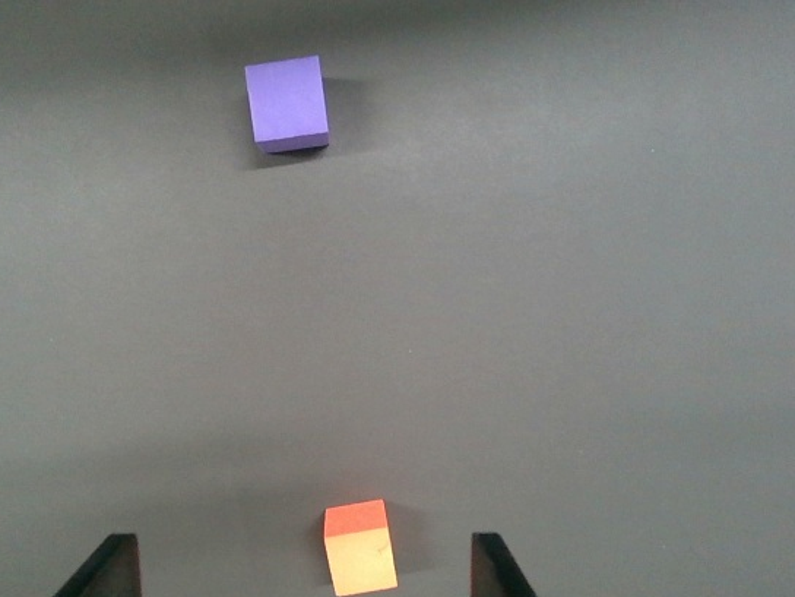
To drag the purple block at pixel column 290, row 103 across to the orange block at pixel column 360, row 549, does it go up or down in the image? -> down
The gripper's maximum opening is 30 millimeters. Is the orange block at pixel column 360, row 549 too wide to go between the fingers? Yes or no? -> yes
